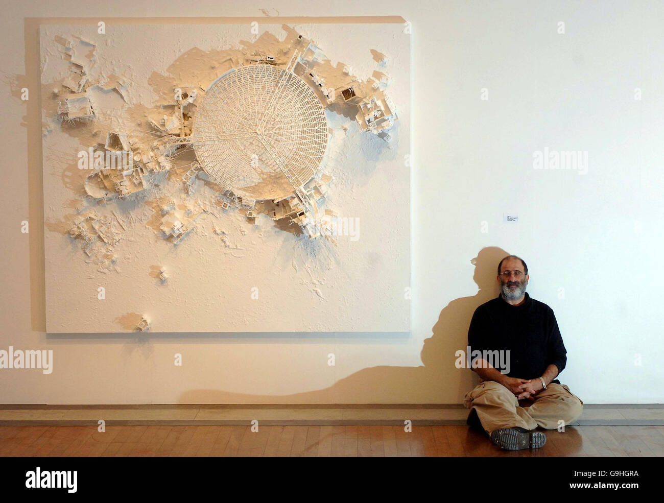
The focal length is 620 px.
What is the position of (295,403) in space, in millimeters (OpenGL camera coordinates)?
(-224, -932, -3809)

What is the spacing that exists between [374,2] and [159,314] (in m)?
2.23

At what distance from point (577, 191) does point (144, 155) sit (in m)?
2.56

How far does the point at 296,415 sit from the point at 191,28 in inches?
92.0

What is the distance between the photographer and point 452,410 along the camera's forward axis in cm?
376

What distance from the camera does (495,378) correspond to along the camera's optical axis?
140 inches

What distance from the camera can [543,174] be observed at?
370cm

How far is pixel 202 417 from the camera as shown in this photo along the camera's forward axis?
3.67 meters

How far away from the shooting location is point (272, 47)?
3.58 metres

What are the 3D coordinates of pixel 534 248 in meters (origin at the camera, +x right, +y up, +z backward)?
(1.22, 0.02, -3.73)

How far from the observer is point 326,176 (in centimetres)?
364

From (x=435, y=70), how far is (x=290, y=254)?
1377 mm

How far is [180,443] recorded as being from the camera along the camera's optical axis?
3.40 m

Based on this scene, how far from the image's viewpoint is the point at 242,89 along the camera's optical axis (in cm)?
356

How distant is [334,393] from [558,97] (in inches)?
87.1

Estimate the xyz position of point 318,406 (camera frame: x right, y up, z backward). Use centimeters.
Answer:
(-8, -95, -380)

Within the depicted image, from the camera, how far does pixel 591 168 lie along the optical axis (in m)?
3.70

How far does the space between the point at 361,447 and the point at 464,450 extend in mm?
543
